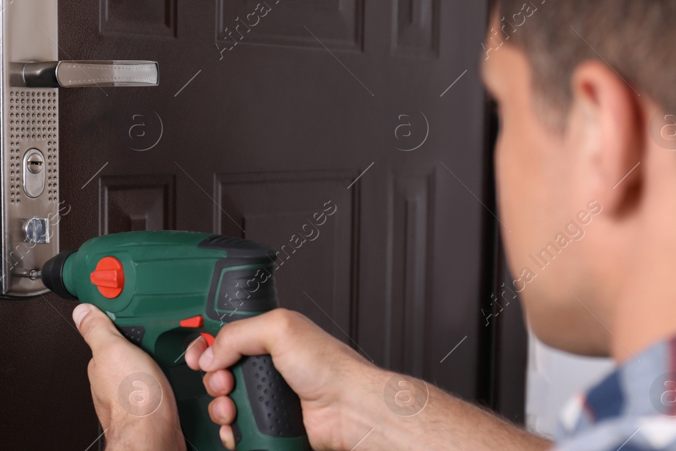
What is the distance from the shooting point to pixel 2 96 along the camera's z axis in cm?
97

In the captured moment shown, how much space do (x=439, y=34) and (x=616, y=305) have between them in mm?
1039

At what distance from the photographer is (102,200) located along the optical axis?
1097 millimetres

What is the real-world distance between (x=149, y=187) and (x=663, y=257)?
2.47 feet

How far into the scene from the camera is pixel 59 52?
40.5 inches

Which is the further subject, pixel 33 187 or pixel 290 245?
pixel 290 245

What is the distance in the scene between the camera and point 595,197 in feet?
1.84

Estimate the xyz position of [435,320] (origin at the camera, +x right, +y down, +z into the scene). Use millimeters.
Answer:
(174, 170, 1611)

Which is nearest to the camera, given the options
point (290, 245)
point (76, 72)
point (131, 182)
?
point (76, 72)

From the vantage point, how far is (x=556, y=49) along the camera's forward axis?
597 mm

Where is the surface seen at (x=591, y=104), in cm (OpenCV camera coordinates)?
(15, -7, 56)

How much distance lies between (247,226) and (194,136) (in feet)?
0.54

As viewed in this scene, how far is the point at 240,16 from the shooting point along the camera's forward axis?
48.3 inches

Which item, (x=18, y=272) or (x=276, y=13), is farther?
(x=276, y=13)

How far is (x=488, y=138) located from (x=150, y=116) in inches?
29.5

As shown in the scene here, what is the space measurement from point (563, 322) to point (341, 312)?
0.79m

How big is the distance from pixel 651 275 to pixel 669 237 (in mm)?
27

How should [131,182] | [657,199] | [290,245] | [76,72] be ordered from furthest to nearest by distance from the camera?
[290,245] > [131,182] > [76,72] > [657,199]

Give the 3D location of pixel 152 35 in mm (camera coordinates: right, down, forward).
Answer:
(-234, -240, 1123)

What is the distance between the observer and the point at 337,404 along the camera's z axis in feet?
3.48

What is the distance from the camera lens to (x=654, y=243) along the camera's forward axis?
0.55 metres

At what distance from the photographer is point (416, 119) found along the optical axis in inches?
59.9

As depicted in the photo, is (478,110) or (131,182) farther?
(478,110)
